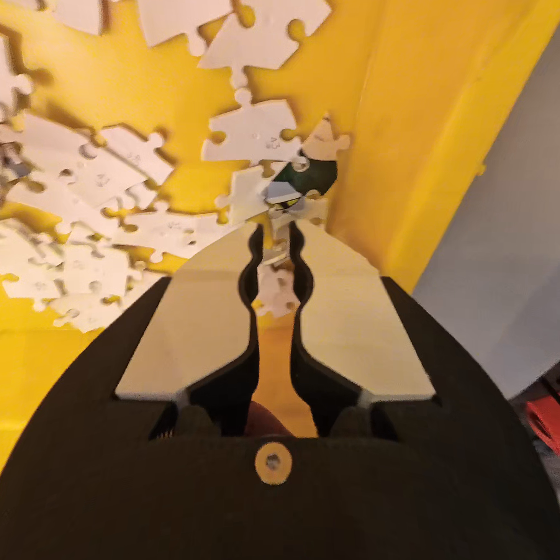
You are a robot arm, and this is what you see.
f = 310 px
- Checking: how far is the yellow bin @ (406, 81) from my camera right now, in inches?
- 3.3 inches
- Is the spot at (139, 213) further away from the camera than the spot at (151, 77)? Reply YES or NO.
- YES
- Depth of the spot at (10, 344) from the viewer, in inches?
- 6.7 inches
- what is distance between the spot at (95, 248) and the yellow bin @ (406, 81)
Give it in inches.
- 5.4 inches
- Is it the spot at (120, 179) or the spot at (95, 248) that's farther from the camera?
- the spot at (95, 248)
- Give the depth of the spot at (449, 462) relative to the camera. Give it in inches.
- 2.2 inches
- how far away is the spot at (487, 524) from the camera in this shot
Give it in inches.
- 1.9 inches
